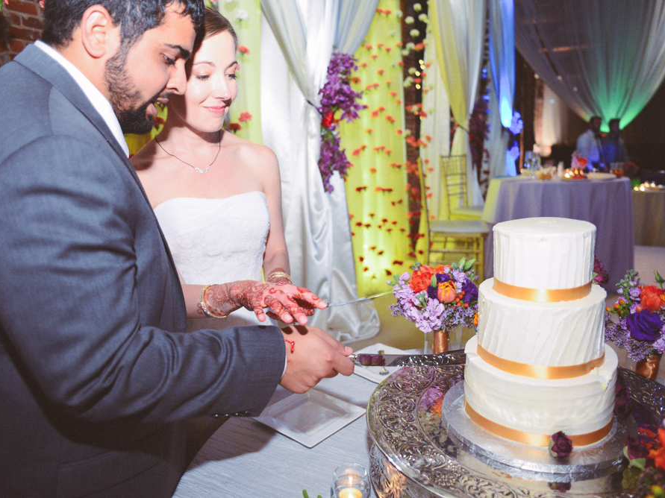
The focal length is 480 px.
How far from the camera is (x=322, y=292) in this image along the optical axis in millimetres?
4329

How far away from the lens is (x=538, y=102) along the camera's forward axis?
506 inches

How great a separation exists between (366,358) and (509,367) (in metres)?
0.39

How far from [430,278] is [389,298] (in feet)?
13.4

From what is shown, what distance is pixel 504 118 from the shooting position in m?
8.32

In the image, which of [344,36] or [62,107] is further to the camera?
[344,36]

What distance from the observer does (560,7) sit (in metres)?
8.49

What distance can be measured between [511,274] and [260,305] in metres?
0.71

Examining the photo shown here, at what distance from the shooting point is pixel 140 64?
1000 mm

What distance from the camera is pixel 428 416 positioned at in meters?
1.11

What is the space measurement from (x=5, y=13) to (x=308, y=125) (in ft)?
7.31

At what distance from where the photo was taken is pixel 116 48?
3.14 ft

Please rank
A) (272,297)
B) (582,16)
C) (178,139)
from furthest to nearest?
1. (582,16)
2. (178,139)
3. (272,297)

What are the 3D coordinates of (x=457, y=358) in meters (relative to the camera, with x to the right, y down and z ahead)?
(0.38, 0.33, 1.44)

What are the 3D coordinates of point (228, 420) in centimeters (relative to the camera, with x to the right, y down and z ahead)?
(-31, 51, 142)

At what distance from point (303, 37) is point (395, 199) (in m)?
2.27

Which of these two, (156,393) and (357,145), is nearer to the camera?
(156,393)

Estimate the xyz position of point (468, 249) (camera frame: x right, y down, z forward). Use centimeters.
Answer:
(184, 0, 645)

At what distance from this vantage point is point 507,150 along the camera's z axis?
8.54m

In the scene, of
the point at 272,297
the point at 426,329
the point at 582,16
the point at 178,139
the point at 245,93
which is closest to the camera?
the point at 272,297

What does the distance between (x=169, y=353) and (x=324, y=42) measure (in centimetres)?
389

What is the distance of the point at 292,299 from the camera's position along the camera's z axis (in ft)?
4.10

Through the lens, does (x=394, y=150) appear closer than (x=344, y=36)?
No
